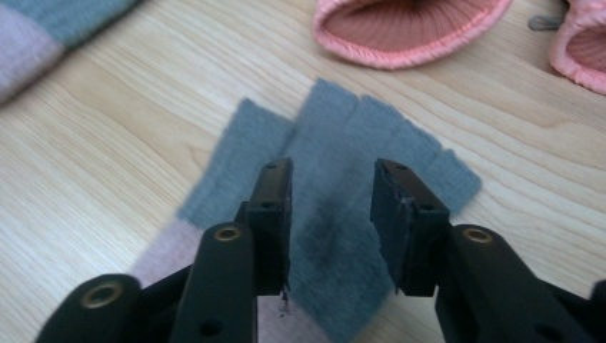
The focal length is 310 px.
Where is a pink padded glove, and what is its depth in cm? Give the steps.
Location: (386, 33)
Edges: (313, 34), (479, 34)
Span in pixels = 479 - 313 = 166 px
Actual span ≈ 8.4 cm
Depth = focal length × actual span / span in pixels = 310 × 8.4 / 166 = 15.7 cm
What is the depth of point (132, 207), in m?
0.146
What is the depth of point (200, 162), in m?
0.156
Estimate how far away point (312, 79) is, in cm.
17.5
